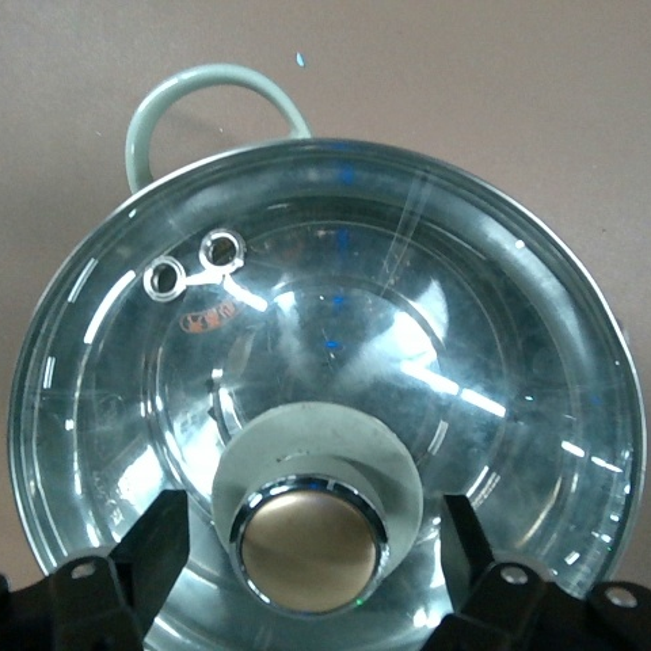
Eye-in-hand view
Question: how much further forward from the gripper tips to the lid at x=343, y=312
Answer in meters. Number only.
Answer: 0.085

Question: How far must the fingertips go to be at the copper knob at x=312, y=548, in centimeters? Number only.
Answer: 2.0

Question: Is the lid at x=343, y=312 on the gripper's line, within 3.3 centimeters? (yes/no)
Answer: no

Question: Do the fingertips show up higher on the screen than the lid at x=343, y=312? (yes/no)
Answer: no

